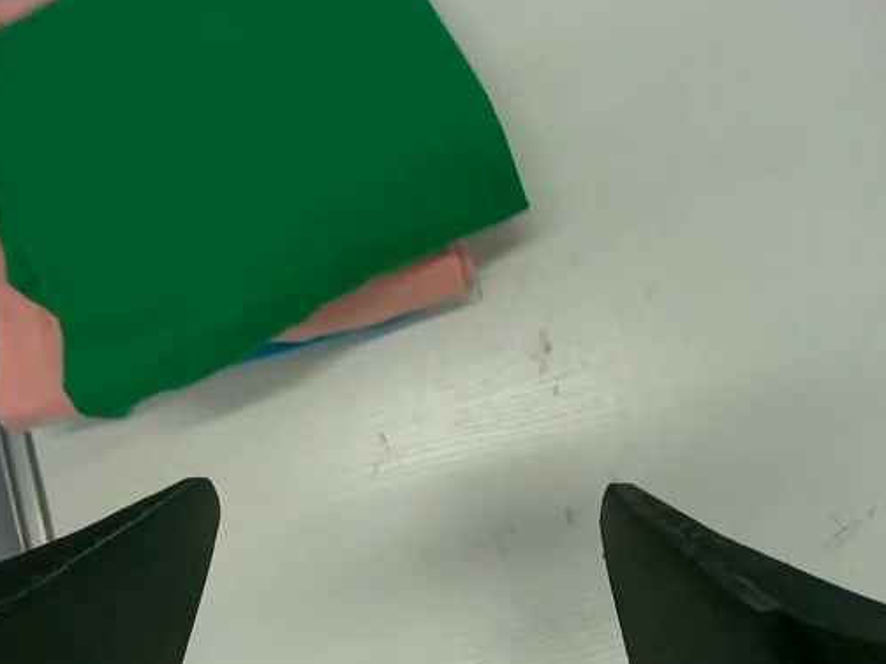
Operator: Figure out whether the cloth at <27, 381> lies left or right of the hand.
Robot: For the cloth at <27, 381>, it's left.
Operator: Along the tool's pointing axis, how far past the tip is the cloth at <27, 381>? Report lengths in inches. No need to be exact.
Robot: Roughly 6 inches.
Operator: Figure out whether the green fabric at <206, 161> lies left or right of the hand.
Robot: Left, I think.
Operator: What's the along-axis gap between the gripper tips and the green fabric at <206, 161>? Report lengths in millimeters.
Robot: Around 197 millimeters forward.
